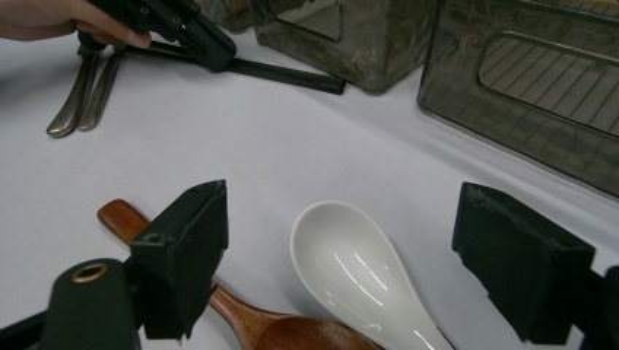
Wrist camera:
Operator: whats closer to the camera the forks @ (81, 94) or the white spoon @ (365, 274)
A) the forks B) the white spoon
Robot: B)
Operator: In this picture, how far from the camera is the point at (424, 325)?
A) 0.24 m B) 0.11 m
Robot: B)
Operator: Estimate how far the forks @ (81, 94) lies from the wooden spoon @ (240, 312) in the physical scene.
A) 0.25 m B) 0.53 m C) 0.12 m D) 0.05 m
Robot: A)
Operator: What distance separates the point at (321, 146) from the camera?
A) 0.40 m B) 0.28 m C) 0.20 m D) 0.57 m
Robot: C)
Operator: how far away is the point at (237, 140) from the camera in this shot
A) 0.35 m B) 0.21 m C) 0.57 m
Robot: B)
